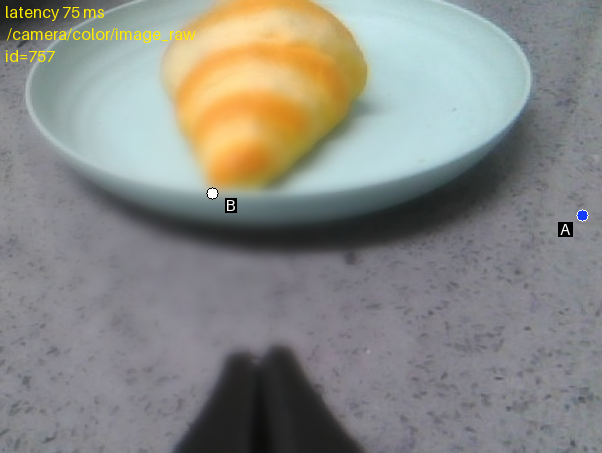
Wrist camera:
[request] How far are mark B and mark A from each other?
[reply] I get 12.8 cm.
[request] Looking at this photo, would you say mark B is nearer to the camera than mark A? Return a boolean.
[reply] true
